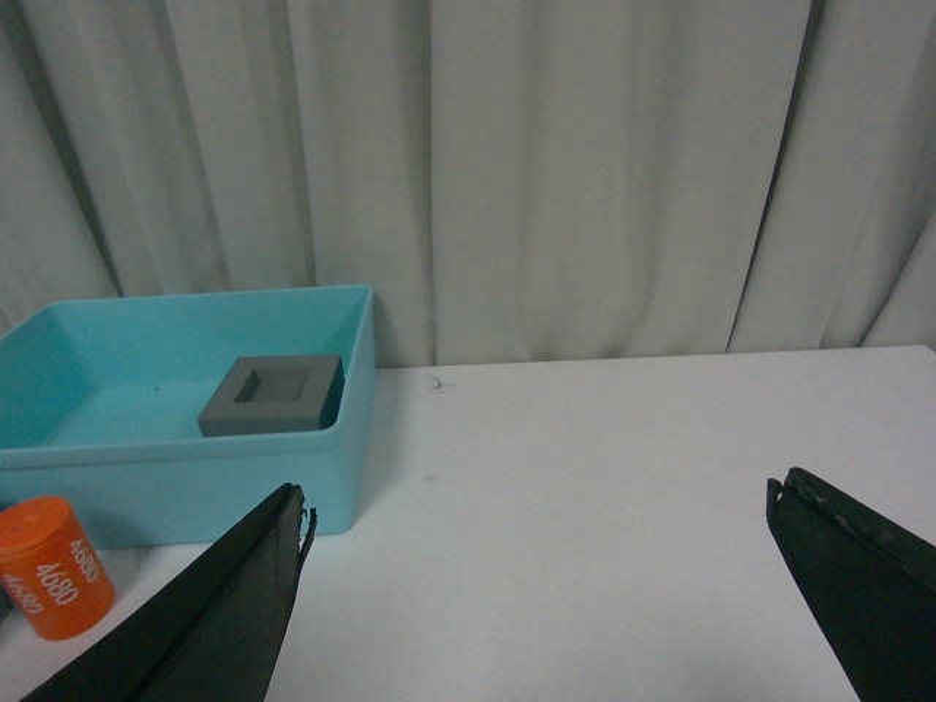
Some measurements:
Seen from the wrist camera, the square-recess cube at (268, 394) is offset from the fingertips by 170 mm to the left.
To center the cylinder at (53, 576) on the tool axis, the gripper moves 255 mm to the left and 213 mm down.
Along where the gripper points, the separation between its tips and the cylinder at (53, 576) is 154 mm.
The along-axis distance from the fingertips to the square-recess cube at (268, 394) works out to 312 mm.
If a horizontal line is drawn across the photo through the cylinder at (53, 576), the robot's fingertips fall above it.
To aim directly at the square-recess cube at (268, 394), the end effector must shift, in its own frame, down.
